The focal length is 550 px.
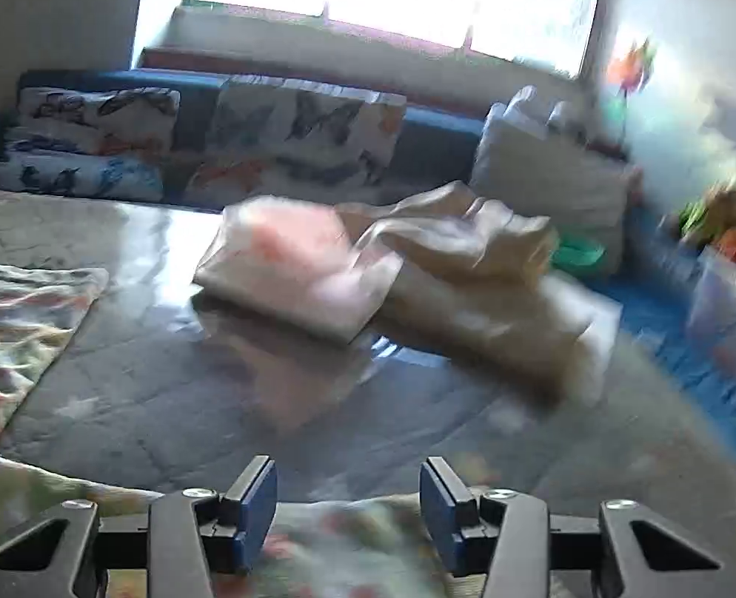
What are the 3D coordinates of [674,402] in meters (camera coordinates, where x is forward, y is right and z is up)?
(0.367, 0.235, -0.075)

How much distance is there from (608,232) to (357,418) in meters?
1.753

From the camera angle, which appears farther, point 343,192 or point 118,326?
point 343,192

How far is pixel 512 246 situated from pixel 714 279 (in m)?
1.195

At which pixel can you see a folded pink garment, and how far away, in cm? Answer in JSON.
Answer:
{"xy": [296, 261], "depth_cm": 34.8}

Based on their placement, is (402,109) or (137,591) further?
(402,109)

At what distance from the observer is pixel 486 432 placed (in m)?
0.290

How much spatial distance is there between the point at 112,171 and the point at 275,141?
1.726 feet

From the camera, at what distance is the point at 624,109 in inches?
84.61

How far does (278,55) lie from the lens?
234.5cm

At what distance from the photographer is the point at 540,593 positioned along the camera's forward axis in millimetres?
62

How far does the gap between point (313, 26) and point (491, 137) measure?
1098mm

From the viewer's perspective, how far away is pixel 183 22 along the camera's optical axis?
2.237m

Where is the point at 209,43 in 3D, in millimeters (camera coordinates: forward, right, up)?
(2283, -716, 1197)

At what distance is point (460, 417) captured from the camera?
29.9 centimetres

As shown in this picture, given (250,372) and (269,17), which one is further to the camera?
(269,17)

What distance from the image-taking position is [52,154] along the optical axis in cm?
150.8

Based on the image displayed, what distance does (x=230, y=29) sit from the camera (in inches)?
89.85
